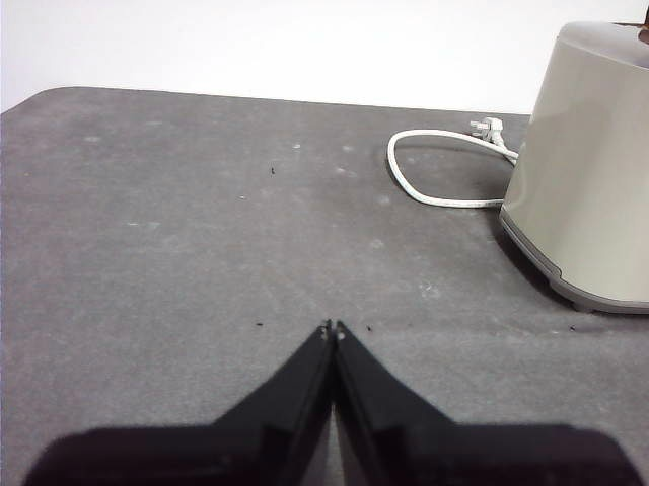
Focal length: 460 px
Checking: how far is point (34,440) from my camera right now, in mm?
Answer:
224 mm
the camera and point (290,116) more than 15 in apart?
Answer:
yep
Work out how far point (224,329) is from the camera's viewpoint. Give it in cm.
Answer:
29.9 cm
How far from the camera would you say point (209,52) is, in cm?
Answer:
70.0 cm
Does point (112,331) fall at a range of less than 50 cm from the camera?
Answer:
yep
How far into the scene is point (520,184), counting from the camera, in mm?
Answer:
381 mm
